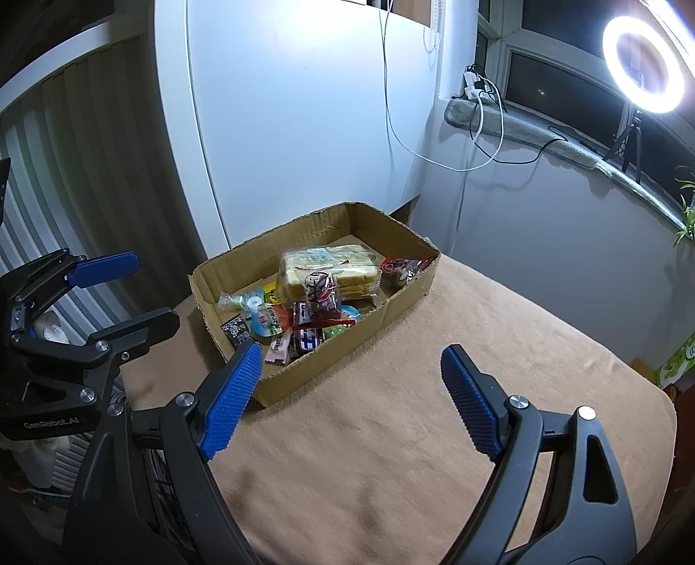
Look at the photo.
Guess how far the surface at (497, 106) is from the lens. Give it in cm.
53.8 cm.
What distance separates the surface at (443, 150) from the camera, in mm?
673 mm.
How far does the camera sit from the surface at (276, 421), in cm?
21.9 cm.
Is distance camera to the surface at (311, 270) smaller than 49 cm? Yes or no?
Yes.
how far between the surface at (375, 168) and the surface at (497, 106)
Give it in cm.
40.7 cm.
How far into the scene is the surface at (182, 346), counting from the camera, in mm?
271 mm.
